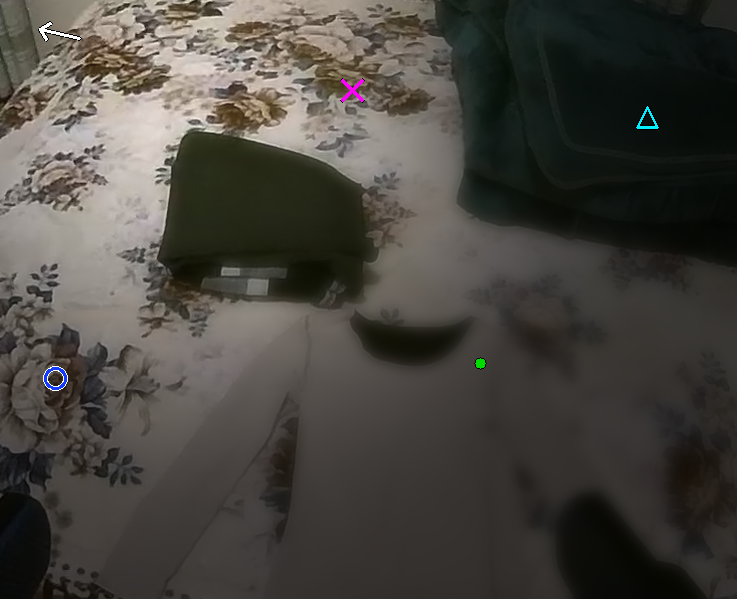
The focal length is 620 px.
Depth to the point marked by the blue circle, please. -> roughly 79.9 centimetres
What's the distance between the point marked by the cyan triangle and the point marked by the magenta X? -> roughly 62.9 centimetres
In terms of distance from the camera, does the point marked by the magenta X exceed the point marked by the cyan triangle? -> yes
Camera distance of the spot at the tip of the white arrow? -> roughly 197.9 centimetres
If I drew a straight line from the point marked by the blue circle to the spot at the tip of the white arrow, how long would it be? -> roughly 185.0 centimetres
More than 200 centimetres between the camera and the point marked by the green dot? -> no
